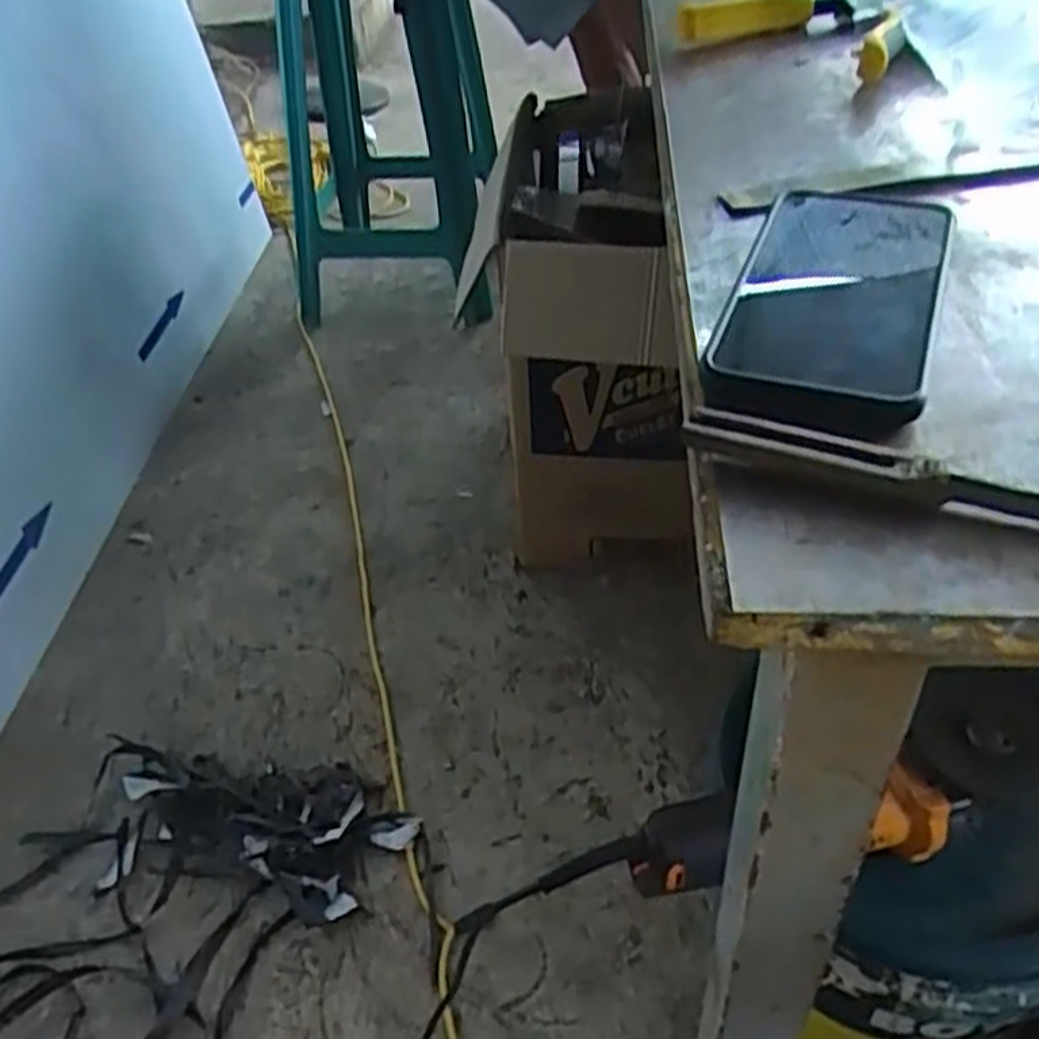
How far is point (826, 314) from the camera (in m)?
0.403
